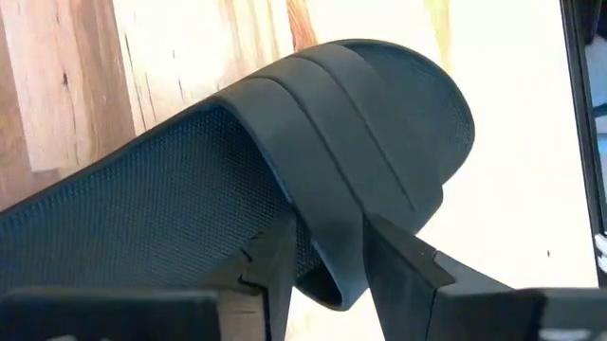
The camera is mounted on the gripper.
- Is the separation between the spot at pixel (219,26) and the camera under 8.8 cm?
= No
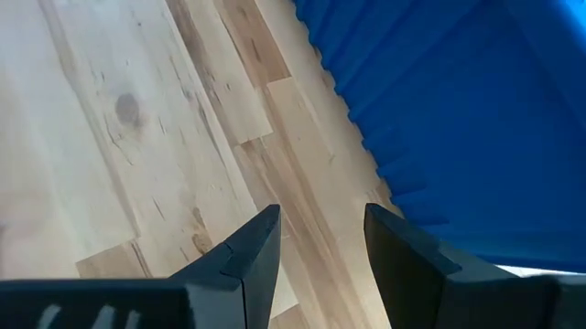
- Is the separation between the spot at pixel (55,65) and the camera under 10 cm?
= No
